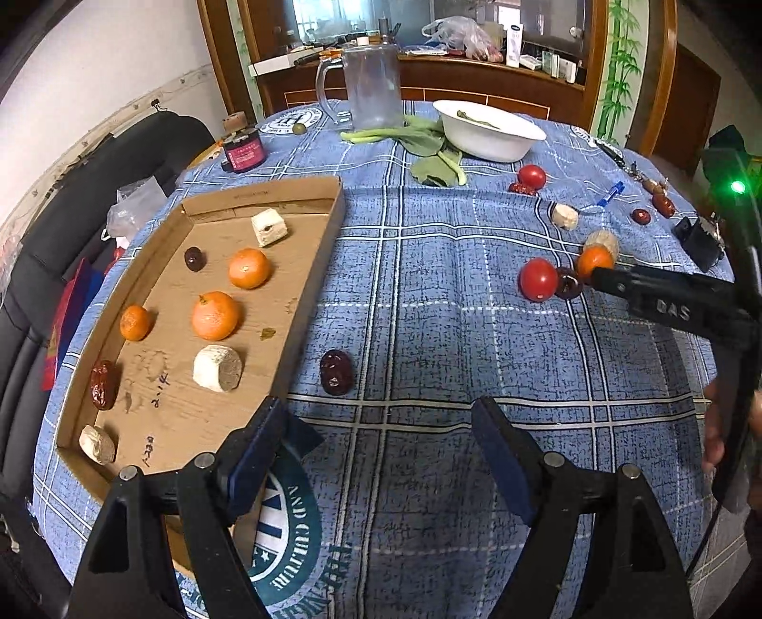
- If only the right half of the picture were kept, would the red tomato located at column 538, row 278 be cropped out?
A: yes B: no
- B: no
- Turn the photo upside down with a half-turn. Is the red tomato located at column 538, row 278 then to the right or left of the dark red wrinkled date-like fruit located at column 337, row 374?
A: right B: left
- B: left
